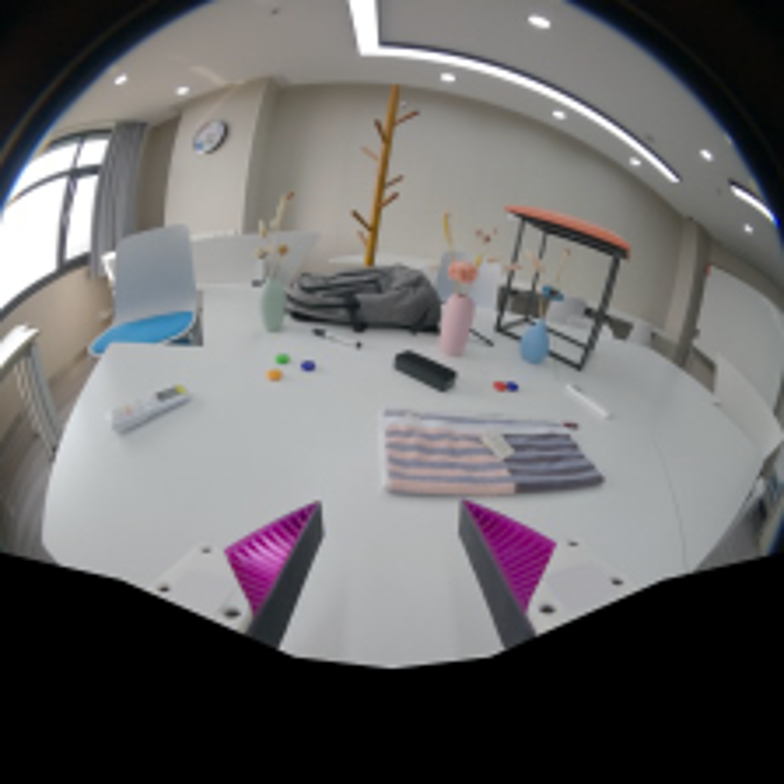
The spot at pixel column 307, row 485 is 0.0 cm above the work surface.
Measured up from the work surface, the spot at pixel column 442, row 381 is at 2.3 cm.
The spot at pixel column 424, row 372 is 2.4 cm above the work surface.
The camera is 28.5 cm above the work surface.
